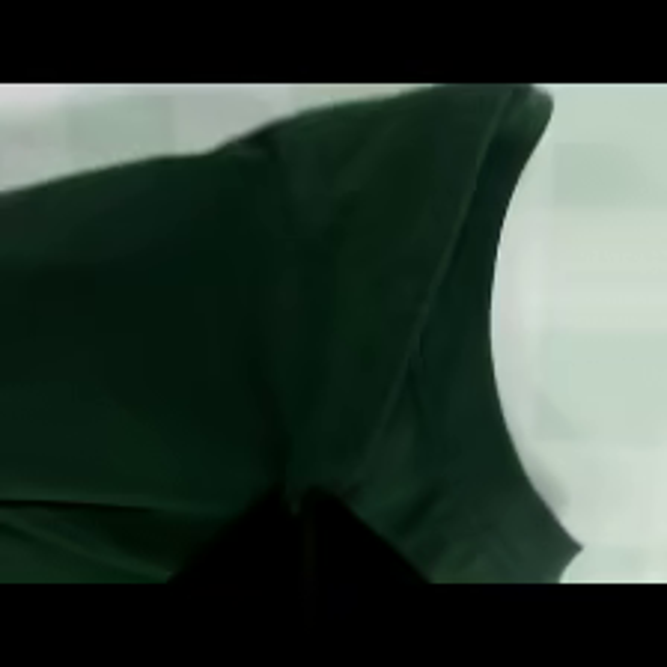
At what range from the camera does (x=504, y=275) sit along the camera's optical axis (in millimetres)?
236

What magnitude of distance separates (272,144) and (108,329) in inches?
3.36

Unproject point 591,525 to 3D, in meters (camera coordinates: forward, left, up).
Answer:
(0.259, -0.114, -0.059)

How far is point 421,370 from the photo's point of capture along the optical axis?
0.245m

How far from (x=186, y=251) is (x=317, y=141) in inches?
2.28

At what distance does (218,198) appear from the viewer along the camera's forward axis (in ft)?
0.764

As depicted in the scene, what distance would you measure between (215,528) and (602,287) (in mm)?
160

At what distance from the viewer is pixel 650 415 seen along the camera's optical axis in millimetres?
240

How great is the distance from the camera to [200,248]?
0.773ft

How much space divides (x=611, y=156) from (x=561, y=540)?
0.458 ft

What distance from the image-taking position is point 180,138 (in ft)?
0.772

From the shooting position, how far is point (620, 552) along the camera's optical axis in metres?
0.260

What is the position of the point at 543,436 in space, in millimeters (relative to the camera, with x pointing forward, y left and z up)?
(250, -93, -24)

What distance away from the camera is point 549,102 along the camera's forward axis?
0.214 m

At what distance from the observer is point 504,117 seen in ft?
0.712

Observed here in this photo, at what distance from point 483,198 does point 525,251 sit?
23mm

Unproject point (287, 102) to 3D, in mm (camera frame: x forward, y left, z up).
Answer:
(227, 1, 89)

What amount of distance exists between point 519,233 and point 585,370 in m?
0.054
